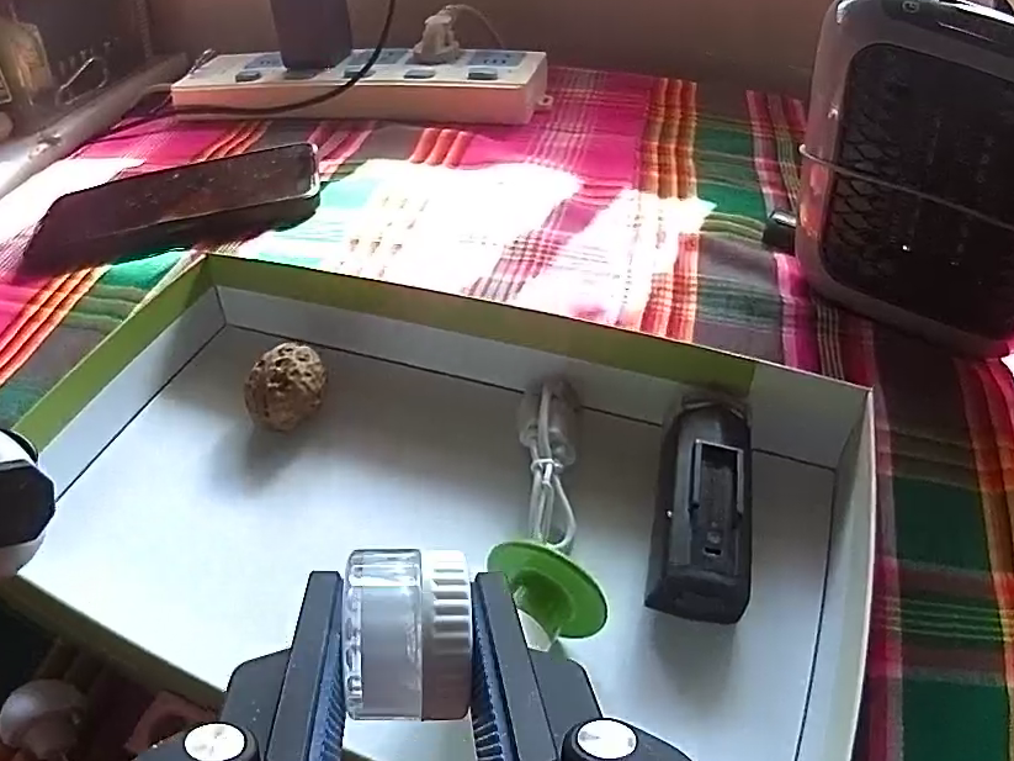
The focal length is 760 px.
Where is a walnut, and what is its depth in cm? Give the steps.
Position in the image: (283, 386)
Edges: (253, 419), (317, 355)
Apparent size = √((317 − 253)² + (419 − 355)²) = 91 px
Physical size ≈ 3.0 cm
Depth = focal length × physical size ÷ apparent size = 760 × 3.0 ÷ 91 = 25.1 cm
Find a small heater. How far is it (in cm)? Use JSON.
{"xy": [955, 125], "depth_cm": 19.6}
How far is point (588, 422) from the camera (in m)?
0.241
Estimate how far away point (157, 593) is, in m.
0.211
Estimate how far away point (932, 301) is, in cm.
23.5
